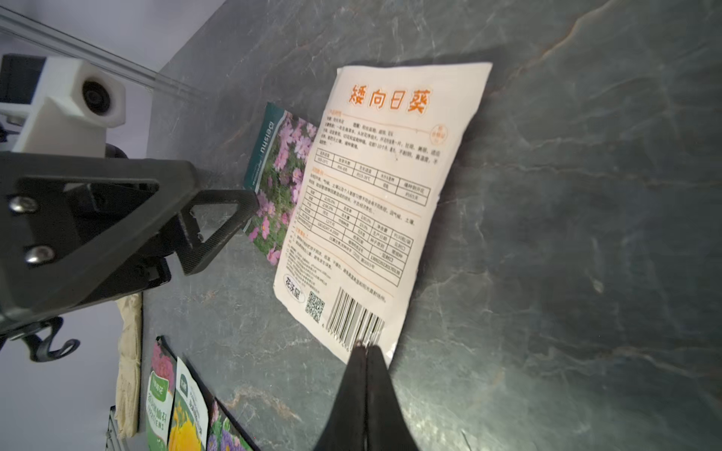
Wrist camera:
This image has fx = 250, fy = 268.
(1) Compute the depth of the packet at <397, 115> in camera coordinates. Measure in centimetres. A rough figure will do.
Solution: Close to 14cm.
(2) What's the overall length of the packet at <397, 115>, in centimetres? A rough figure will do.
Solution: Around 17cm, longest side.
